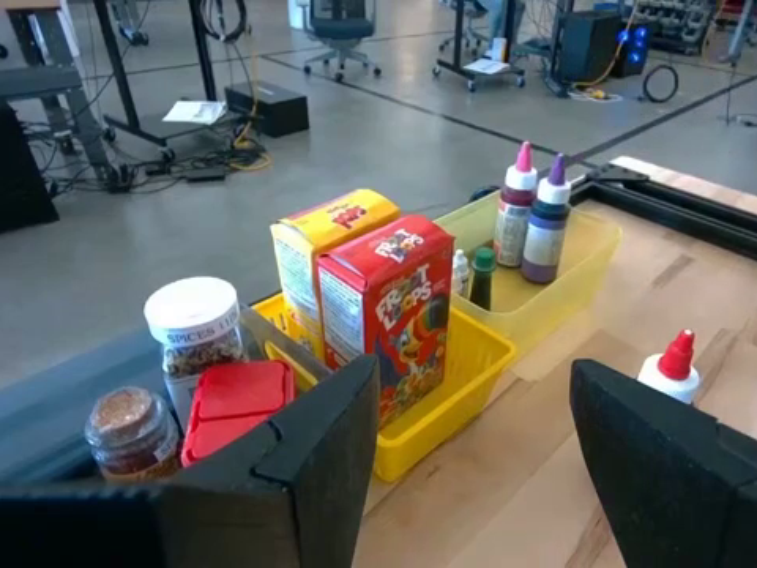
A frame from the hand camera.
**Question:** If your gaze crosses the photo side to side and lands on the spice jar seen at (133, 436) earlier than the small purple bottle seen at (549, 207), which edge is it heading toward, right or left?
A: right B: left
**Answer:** A

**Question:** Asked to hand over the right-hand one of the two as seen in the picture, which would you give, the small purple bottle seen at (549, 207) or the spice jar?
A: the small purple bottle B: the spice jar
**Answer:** A

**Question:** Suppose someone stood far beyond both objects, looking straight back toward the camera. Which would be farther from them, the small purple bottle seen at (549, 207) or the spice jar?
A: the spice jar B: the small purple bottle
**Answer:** A

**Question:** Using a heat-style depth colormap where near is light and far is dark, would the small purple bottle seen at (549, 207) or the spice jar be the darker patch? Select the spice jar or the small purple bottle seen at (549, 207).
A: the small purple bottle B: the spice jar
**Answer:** A

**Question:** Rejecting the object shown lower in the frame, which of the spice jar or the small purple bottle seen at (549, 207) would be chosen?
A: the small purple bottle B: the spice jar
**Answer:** A

